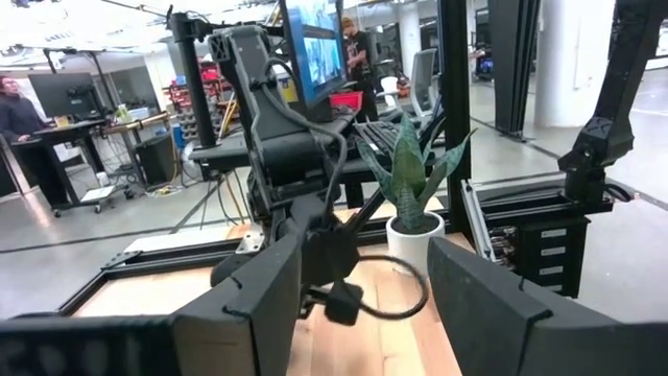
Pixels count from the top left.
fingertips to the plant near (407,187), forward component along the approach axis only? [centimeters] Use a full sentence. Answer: The gripper's remaining advance to be level with the plant near (407,187) is 36.1 centimeters.
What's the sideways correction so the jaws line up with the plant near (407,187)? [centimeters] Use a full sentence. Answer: Measured sideways from the fingers, the position of the plant near (407,187) is 9.0 centimeters to the right.
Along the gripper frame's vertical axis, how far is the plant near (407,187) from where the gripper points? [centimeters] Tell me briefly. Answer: It's 10.6 centimeters down.
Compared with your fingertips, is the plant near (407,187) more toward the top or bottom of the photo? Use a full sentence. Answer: The plant near (407,187) is closer to the top edge than the fingertips.
